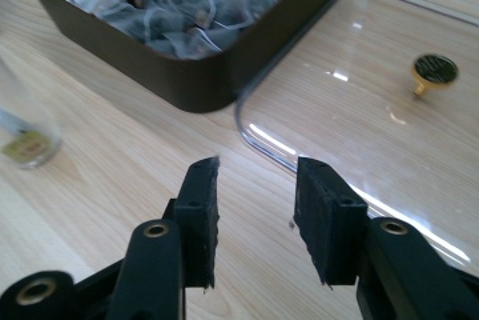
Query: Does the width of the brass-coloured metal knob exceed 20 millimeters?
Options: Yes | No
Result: Yes
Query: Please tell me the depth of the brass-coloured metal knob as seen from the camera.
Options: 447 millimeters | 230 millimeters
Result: 230 millimeters
